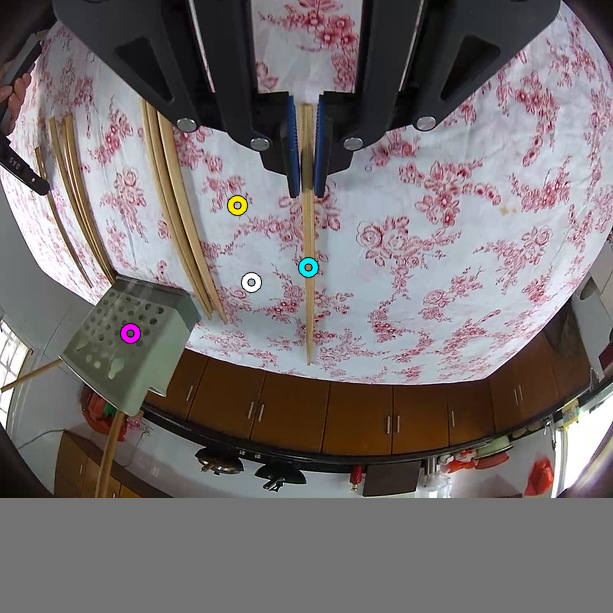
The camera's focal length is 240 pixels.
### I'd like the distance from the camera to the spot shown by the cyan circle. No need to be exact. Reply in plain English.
163 mm.

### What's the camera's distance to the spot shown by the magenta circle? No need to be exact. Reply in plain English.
Looks like 168 mm.

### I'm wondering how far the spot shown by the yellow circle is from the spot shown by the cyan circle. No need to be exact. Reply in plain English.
Roughly 64 mm.

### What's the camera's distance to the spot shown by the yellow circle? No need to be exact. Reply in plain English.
The depth is 142 mm.

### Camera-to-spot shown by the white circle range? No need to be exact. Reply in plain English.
The spot shown by the white circle sits about 187 mm away.

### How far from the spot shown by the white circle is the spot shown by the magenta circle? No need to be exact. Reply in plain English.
They're about 136 mm apart.

